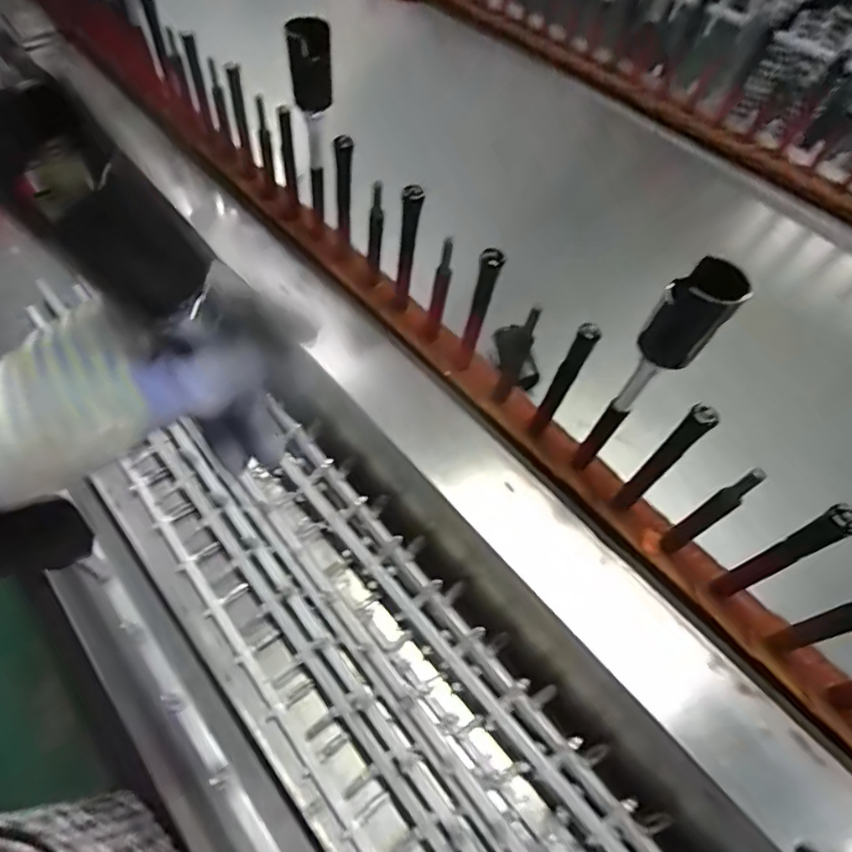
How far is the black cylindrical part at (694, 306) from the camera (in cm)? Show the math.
Opposite edges: (733, 264), (646, 360)
Physical size: about 8.5 cm
Size in the image = sqrt((733 - 646)^2 + (360 - 264)^2) = 130 px
Focal length: about 550 px
Distance = focal length * physical size / size in the image = 550 * 8.5 / 130 = 36.0 cm
